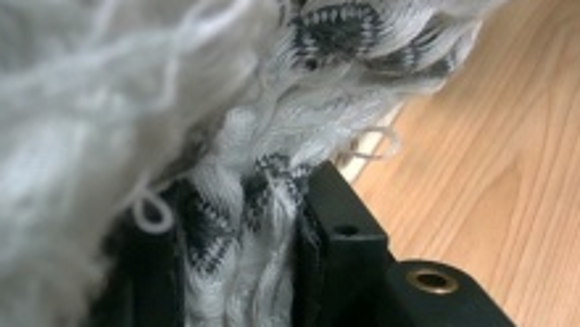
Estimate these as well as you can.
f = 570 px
pixel [560, 48] further from lens than pixel [378, 38] -> yes
Pixel [320, 6] is how far from the camera? -> 8.8 centimetres
Can you tell how far pixel [296, 272] is from the camera? -> 8.9 centimetres
Work out how far pixel [201, 30] is from the camera's viewpoint. -> 7.5 centimetres
distance from camera to pixel [333, 286]? -> 8.2 centimetres
i need the depth for pixel [122, 272] -> 7.4 centimetres
